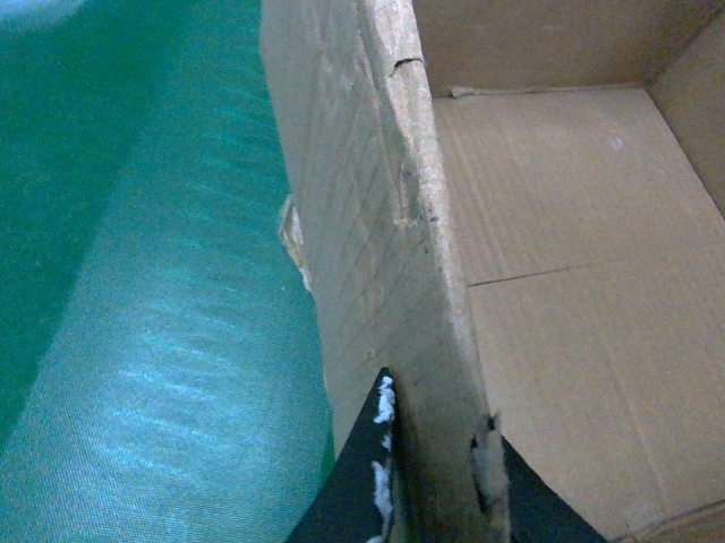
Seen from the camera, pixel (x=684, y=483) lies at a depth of 25 cm.
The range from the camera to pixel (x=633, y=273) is 30 cm.
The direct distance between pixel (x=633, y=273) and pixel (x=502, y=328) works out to 11 cm.
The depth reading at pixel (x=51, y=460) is 22 cm.
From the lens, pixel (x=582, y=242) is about 30 cm away.
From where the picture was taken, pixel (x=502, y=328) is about 27 cm away.
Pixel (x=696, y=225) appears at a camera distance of 33 cm.
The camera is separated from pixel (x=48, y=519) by 21 cm.
